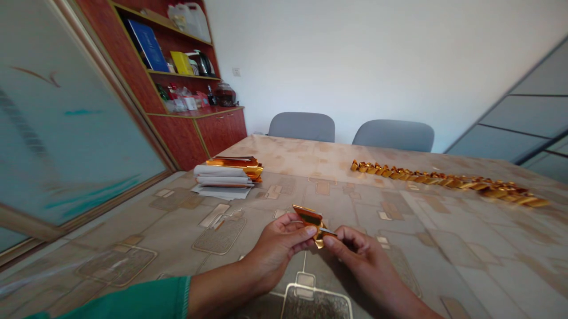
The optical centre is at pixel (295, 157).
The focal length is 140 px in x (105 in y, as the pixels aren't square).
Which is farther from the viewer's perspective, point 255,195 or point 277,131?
point 277,131

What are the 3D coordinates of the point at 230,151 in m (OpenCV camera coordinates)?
(-0.270, -0.033, 0.584)

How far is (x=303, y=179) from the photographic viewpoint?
44.1 centimetres

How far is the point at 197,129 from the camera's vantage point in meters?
1.135

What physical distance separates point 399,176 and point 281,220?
436mm

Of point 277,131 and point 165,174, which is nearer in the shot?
point 277,131

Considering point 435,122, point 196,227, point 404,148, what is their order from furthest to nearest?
point 435,122
point 404,148
point 196,227

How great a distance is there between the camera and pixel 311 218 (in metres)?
0.234

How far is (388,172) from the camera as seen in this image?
478mm

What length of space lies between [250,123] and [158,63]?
3.281 feet

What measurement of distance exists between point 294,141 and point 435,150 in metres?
1.702

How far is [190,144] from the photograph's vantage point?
3.952 feet

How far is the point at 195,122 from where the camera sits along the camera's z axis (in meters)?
1.101

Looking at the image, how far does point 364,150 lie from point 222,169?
25.31 inches

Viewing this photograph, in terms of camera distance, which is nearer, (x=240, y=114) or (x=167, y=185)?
(x=167, y=185)

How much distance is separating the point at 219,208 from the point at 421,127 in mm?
1027

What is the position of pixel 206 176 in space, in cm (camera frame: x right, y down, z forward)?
(-22.1, 6.2, 34.8)

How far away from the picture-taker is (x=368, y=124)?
76.8 centimetres

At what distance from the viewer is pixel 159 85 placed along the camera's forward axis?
1123 mm

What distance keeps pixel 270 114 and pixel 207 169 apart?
59.92 inches

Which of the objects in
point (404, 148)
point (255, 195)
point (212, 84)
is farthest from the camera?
point (212, 84)

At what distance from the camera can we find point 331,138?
2.888 feet

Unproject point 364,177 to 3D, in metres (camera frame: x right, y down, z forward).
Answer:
(0.237, 0.093, 0.477)
